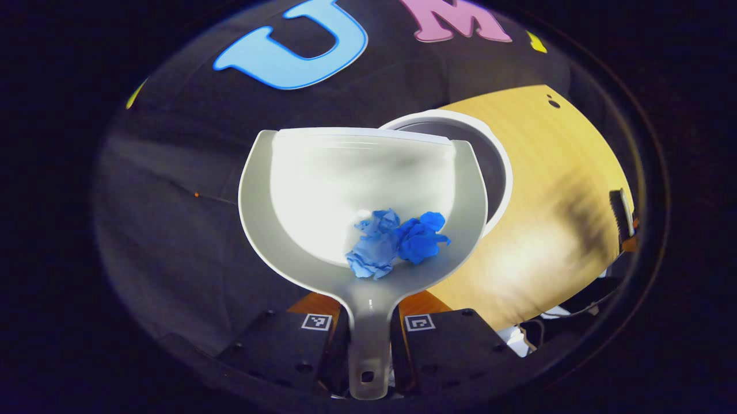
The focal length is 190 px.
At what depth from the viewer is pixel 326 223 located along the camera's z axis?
0.475 feet

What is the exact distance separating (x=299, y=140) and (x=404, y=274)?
0.148 metres

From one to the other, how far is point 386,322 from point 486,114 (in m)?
0.678

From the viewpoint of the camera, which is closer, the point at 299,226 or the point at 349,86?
the point at 299,226

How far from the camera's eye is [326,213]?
146 mm

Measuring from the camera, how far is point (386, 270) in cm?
13.1

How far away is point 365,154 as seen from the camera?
0.142 metres

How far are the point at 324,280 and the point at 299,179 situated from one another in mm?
93

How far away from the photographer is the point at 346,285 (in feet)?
0.389

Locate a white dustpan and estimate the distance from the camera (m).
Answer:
(299,218), 0.143 m

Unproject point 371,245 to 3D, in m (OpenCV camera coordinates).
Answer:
(0.003, 0.030, 0.136)

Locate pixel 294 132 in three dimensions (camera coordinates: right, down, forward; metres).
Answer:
(-0.063, -0.076, 0.136)

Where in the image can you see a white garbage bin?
(495, 167)

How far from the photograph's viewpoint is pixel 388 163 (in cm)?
14.5

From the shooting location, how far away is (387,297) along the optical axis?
0.341ft

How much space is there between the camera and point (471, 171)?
0.448 ft

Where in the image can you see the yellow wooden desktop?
(553, 190)

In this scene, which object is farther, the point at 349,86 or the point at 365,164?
the point at 349,86

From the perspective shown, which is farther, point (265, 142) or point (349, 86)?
point (349, 86)

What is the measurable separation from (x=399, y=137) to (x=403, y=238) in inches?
3.67
